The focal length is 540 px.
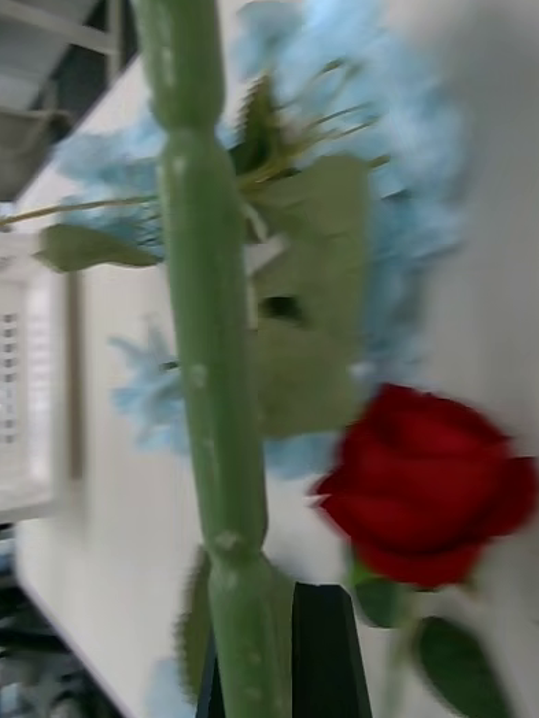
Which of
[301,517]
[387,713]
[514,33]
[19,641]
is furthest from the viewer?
[19,641]

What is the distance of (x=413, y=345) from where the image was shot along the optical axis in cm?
27.3

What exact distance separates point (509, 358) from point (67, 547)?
25.39 inches

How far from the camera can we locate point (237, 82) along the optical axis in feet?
1.258

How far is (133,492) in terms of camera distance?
1.783 ft

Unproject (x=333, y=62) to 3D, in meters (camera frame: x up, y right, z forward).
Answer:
(0.166, 0.036, 0.292)

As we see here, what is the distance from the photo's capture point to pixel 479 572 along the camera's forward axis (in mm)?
249

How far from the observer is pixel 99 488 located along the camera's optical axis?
618 mm

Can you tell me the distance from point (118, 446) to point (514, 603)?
427mm

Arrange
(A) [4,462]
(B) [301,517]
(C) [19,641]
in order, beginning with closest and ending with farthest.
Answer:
(B) [301,517], (A) [4,462], (C) [19,641]

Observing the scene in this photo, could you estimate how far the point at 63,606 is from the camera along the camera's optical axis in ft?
2.370

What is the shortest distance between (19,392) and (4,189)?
5.192 ft

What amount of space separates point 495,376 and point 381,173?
0.117 meters

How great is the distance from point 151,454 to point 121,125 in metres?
0.343

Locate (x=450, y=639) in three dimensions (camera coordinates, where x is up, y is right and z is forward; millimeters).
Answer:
(-133, 86, 261)

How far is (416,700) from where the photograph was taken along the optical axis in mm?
278

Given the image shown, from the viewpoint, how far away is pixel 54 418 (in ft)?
2.410

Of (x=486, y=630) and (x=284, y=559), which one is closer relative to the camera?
(x=486, y=630)

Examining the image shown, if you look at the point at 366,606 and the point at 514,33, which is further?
the point at 366,606

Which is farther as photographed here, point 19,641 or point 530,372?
point 19,641

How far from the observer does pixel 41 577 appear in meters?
0.802

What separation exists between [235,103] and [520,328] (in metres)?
0.271

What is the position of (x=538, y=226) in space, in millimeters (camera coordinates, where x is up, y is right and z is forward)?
(56, 113, 222)
